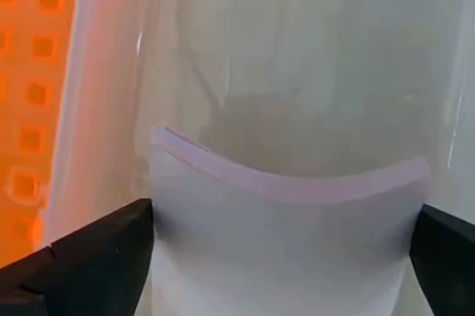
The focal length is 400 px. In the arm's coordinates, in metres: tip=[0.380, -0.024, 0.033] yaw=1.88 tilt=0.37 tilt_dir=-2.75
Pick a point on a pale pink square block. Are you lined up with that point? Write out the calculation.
Pale pink square block: at (279, 249)
Where the gripper would land: (282, 222)
Gap right in the picture ~ -0.002 m
Gap up in the picture ~ -0.005 m
Picture right, in the arm's axes = (cos(yaw), sin(yaw)) = (cos(1.88), sin(1.88)) = (-0.304, 0.953)
Picture up, in the arm's axes = (-sin(yaw), cos(yaw)) = (-0.953, -0.304)
Move = gap right * picture right + gap up * picture up = -0.002 * (-0.304, 0.953) + (-0.005) * (-0.953, -0.304) = (0.005, 0.000) m
New position = tip + move = (0.380, -0.024) + (0.005, 0.000) = (0.385, -0.024) m
Length of the move = sqrt(0.005**2 + 0.000**2) = 0.005 m
Lined up (within 0.02 m)? 0.005 < 0.02, so yes
